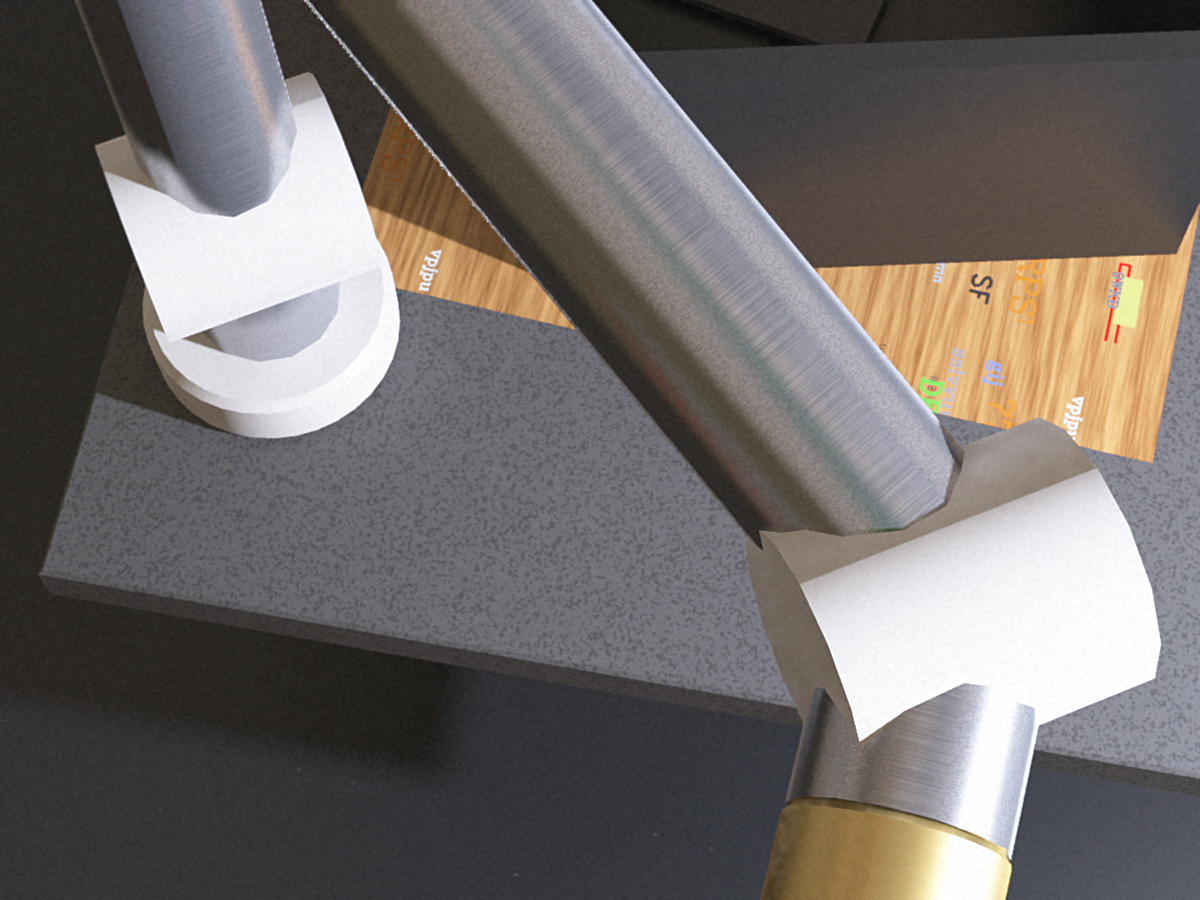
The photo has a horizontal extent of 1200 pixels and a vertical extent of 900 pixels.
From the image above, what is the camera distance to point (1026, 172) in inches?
40.46

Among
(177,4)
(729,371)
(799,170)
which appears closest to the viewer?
(729,371)

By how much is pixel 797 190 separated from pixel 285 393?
0.805ft

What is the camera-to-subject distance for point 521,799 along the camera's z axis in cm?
162.2

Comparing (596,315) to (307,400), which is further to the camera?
(307,400)

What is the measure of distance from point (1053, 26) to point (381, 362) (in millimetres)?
375

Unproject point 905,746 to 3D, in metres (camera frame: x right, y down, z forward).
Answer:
(0.087, 0.084, 0.661)

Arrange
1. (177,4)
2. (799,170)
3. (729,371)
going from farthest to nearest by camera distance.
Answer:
(799,170), (177,4), (729,371)

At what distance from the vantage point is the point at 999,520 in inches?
26.45

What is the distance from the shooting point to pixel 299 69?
1.151 meters

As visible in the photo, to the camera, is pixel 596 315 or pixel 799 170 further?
pixel 799 170

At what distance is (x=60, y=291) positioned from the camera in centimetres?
178.6

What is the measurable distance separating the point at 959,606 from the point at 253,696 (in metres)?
1.059

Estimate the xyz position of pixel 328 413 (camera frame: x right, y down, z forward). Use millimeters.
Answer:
(-123, -17, 1060)

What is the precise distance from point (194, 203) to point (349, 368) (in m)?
0.136

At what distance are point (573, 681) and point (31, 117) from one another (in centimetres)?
98.6

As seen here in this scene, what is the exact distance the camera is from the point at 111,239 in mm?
1804

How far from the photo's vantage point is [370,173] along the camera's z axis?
1127mm

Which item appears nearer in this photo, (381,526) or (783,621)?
(783,621)

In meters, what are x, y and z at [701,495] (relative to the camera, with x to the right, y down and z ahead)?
(0.046, 0.021, 1.058)

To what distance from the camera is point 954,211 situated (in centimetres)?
105.8

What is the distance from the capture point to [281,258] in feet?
3.141

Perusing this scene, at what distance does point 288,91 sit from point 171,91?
0.086m
